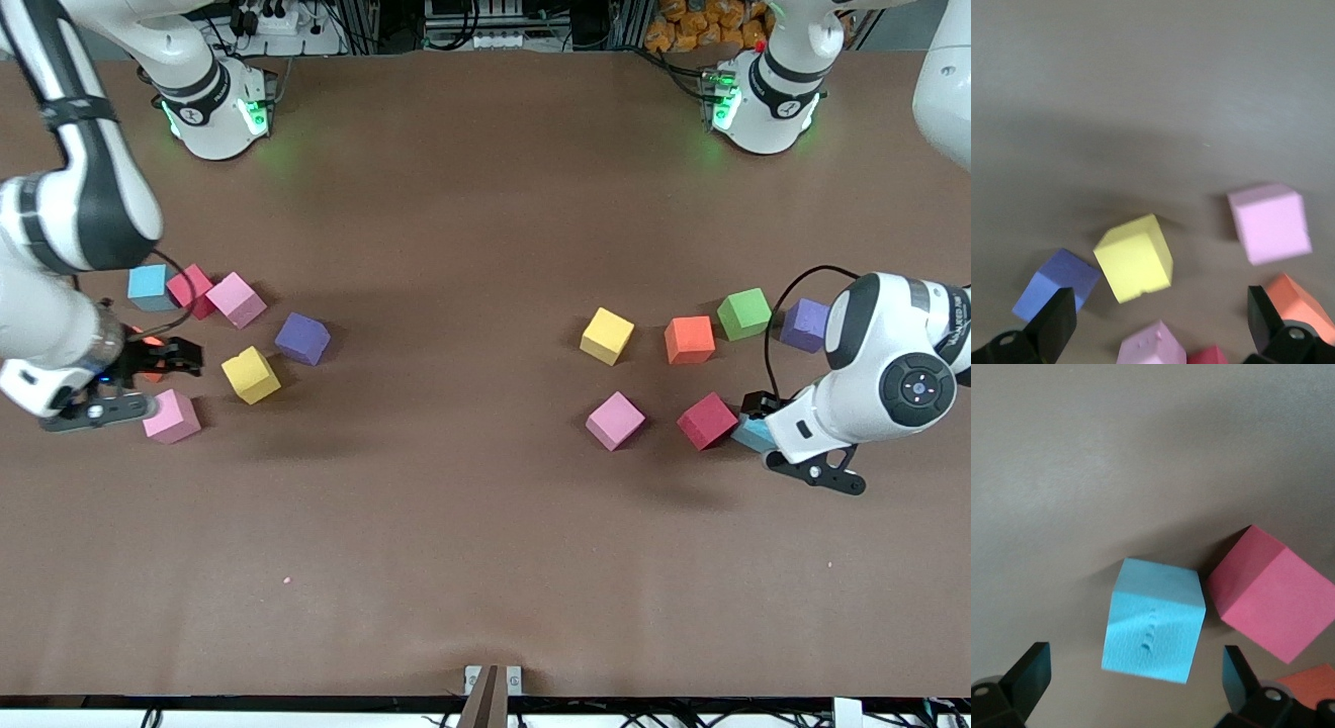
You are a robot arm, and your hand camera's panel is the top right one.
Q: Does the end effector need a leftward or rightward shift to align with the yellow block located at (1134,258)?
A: Left
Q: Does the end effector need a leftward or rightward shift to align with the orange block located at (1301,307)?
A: Right
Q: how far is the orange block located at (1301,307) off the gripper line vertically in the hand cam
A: 3.3 inches down
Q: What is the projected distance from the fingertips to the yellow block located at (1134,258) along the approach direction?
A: Around 4.9 inches
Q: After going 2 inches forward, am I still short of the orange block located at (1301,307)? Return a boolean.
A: True
